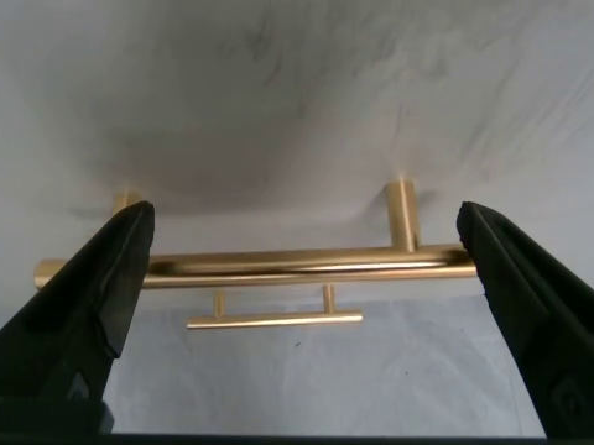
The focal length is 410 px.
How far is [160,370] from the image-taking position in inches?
20.30

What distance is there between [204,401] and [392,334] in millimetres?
260

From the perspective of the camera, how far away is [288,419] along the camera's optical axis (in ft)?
1.666

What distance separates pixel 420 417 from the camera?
52.4cm

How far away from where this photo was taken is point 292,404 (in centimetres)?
51.3

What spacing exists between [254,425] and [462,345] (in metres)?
0.294

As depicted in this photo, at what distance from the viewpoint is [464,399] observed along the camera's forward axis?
0.536 meters

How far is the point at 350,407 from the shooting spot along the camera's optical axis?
519 mm

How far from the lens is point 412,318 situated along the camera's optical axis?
56.4 centimetres

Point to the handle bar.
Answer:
(255,262)

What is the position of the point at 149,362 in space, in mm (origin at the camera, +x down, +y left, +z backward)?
(182, 192, -518)

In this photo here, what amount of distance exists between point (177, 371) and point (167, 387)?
2.2 centimetres

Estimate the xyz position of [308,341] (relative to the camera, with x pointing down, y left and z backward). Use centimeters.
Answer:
(15.8, -1.5, -54.0)

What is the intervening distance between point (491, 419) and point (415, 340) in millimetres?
134

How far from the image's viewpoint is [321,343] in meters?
0.541
